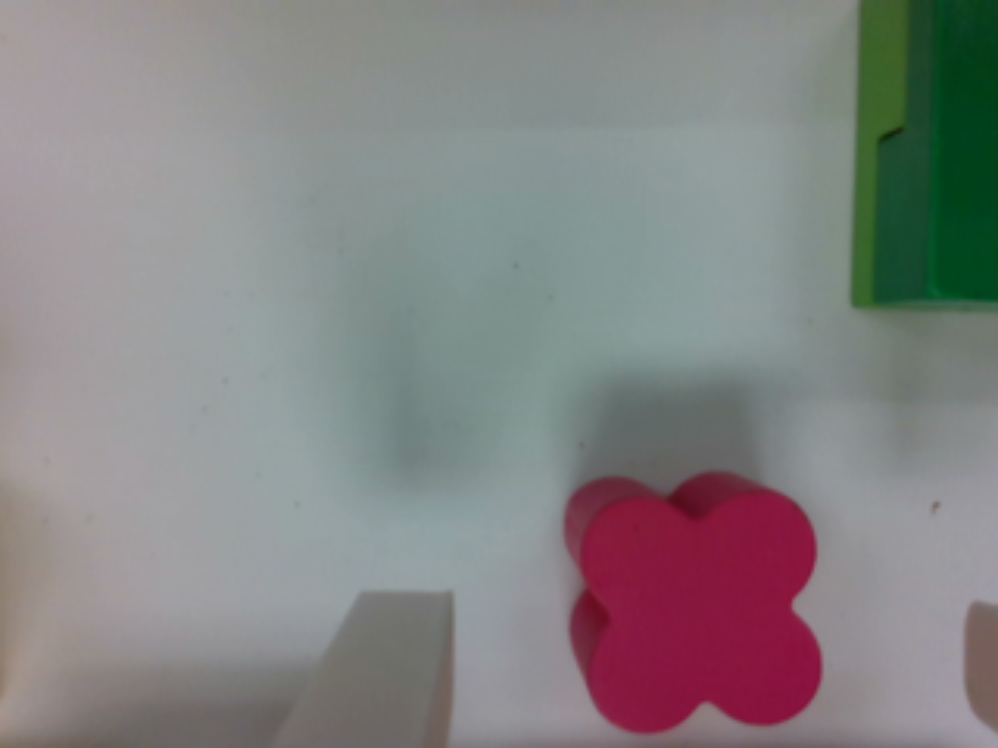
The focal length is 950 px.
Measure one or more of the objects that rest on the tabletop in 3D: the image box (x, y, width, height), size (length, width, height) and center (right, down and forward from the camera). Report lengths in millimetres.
1. pink flower-shaped block: [564, 474, 259, 258], [40, 40, 25], [33, 39, 173] mm

